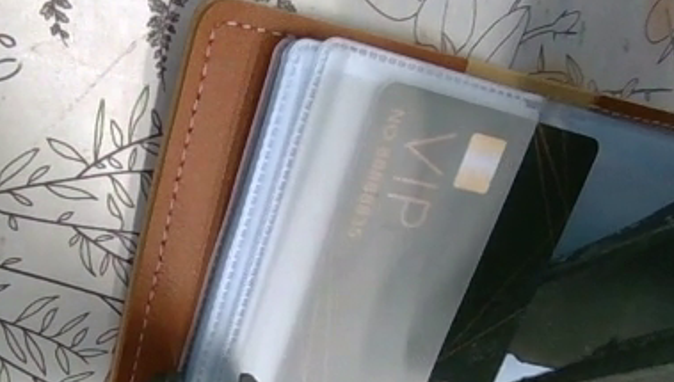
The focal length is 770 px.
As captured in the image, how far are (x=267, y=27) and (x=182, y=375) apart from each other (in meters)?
0.07

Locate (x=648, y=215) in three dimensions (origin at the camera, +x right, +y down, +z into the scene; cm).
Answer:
(6.9, 0.7, 18.6)

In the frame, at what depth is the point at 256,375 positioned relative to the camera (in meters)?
0.15

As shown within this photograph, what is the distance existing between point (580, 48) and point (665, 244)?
4.9cm

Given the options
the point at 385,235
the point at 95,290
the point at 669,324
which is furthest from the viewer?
the point at 669,324

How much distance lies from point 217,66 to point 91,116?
0.02m

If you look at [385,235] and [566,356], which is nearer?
[385,235]

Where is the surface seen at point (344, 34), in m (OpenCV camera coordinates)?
(0.001, -0.028, 0.147)

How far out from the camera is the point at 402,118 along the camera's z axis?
0.479ft

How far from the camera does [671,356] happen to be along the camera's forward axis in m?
0.14

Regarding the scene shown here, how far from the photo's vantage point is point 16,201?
0.12m

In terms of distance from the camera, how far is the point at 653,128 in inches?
7.22

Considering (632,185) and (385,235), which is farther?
(632,185)

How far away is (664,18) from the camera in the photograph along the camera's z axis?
20.1 centimetres

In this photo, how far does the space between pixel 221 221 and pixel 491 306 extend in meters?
0.07

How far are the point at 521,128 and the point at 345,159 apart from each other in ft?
0.12

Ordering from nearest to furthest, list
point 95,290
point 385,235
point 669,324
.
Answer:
point 95,290, point 385,235, point 669,324

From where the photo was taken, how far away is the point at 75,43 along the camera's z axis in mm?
119

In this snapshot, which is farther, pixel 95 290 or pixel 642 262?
pixel 642 262

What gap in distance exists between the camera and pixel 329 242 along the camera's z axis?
0.484 feet

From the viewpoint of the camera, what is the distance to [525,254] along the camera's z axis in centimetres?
17.1

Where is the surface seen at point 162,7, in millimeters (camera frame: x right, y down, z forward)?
(-29, -30, 126)
